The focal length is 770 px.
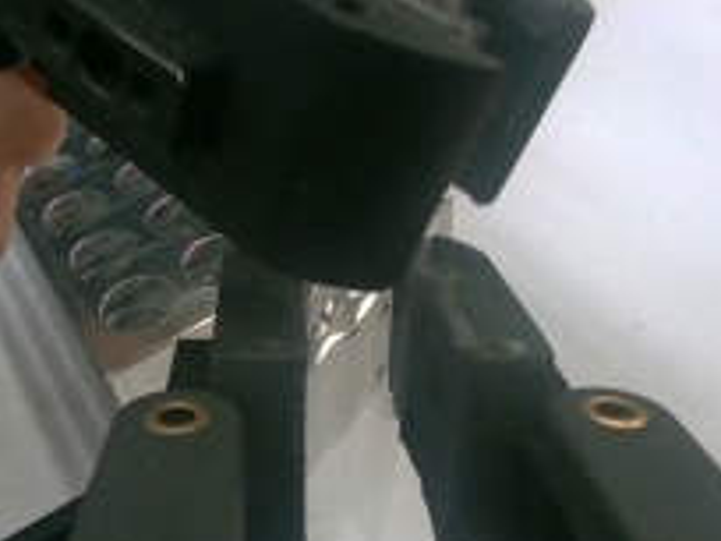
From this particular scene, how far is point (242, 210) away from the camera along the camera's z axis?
6.8 cm

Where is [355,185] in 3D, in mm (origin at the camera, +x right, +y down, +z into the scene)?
(-1, -7, 64)

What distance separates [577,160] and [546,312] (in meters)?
0.089

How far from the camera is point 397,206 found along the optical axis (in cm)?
6.5

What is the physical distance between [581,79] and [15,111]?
0.987 feet

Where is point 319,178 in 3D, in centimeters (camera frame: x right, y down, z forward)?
(-0.3, -0.7, 6.3)

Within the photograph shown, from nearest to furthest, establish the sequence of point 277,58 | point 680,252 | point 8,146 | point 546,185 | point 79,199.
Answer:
point 277,58 < point 8,146 < point 79,199 < point 680,252 < point 546,185

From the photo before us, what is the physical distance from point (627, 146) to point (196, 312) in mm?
224

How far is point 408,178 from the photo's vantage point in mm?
64

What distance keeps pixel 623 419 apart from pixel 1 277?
28.6cm

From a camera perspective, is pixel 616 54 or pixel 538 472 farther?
pixel 616 54

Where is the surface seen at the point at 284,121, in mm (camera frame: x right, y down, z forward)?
(-6, -12, 61)

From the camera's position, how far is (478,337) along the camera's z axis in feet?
0.262

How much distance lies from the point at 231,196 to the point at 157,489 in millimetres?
26

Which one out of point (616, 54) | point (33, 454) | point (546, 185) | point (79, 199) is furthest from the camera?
point (616, 54)

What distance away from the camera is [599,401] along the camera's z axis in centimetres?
7.8

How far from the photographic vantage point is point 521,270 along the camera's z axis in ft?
0.944

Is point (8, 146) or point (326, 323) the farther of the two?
point (8, 146)

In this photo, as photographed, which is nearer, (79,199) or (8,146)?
(8,146)

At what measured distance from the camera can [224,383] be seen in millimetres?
77

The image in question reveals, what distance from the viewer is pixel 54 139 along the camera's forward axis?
0.450ft

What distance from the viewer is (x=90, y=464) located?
0.238 m
